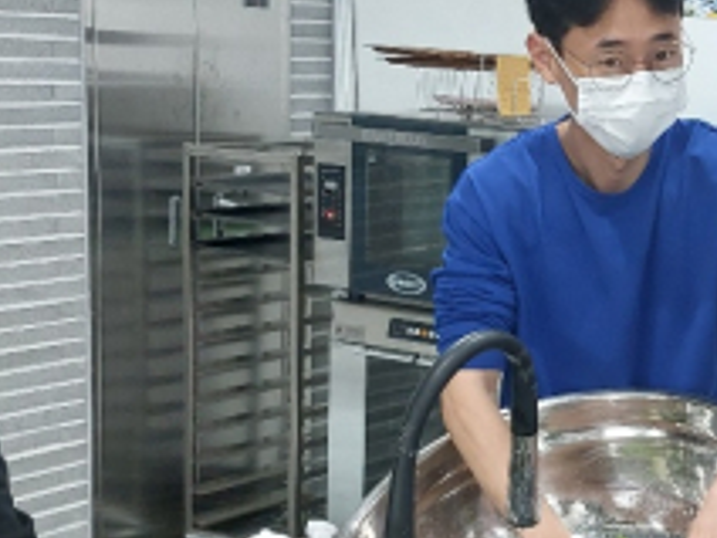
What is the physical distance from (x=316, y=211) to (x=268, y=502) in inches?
45.9

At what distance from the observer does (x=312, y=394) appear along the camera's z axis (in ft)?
17.6

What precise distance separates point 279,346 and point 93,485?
778mm

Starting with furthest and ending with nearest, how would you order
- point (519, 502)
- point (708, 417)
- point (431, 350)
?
point (431, 350) > point (708, 417) > point (519, 502)

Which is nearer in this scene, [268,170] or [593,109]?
[593,109]

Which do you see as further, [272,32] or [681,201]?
[272,32]

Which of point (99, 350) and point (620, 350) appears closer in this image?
point (620, 350)

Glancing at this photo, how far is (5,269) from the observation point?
15.1 ft

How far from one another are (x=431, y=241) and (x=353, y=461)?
702mm

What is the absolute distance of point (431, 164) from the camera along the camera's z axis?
4.73 metres

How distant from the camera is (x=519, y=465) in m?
1.64

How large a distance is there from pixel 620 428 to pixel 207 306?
115 inches

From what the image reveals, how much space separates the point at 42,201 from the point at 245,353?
90cm

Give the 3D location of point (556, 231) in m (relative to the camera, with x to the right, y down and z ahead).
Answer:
(0.29, -0.05, 2.41)

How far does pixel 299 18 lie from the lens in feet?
17.5

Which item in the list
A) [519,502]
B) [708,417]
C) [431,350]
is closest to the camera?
[519,502]

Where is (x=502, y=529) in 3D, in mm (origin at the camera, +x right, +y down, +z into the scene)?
(198, 360, 2290)

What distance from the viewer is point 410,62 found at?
4.81m

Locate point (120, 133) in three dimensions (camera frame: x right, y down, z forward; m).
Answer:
(-0.66, -0.38, 4.88)

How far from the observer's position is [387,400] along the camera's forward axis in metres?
4.88

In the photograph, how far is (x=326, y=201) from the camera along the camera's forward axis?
15.5 ft

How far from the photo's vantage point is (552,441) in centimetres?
230

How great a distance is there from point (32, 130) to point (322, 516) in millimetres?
1487
